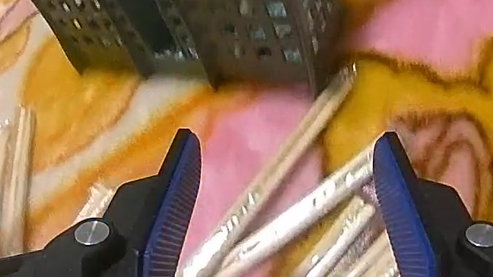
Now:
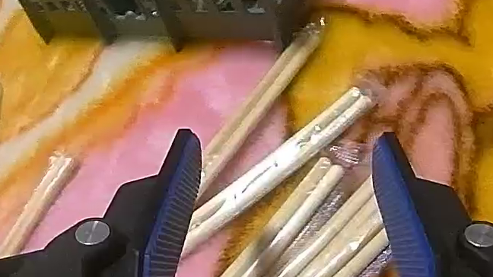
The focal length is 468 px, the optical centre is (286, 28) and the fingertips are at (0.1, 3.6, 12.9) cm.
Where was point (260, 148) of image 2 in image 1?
[298, 187]
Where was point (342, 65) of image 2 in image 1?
[373, 110]
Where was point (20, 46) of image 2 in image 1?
[52, 74]
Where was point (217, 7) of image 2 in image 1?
[255, 52]
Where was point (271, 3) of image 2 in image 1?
[308, 51]
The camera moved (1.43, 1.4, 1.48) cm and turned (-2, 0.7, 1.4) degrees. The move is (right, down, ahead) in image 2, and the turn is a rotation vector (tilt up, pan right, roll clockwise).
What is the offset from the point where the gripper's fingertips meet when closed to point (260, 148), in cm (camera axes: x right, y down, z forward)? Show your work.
In image 1: (298, 187)
Lens distortion: small
With the camera's turn undone = (298, 187) rotated by (2, -0.7, -1.4) degrees = (296, 169)
Shift in x = 296 - 260 = 36 px
Pixels from centre = 296 - 286 = 10 px
Depth = (focal length · move right - pixels from centre · move ahead) / shift = (468 · 1.43 - 10 · 1.48) / 36 = (669.24 - 14.8) / 36 = 654.44 / 36 = 18.2 cm
Right of the camera = (x - centre x) · depth / focal length = (260 - 286) · 18.2 / 468 = -1.0 cm
Down from the camera = (y - centre y) · depth / focal length = (148 - 28) · 18.2 / 468 = 4.7 cm
From the fingertips = (right, down, depth) - fingertips = (-1.0, 4.7, 18.2) - (0.1, 3.6, 12.9) = (-1.1, 1.1, 5.3) cm
Between the fingers? no
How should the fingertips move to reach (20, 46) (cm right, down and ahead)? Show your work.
In image 1: (52, 74)
Lens distortion: too large to triangulate
Depth by eye ≈ 28.5 cm
Right of the camera ≈ -18.3 cm
Down from the camera ≈ 1.2 cm
From the fingertips = (right, down, depth) - fingertips = (-18.3, 1.2, 28.5) - (0.1, 3.6, 12.9) = (-18.4, -2.4, 15.6) cm
Between the fingers? no
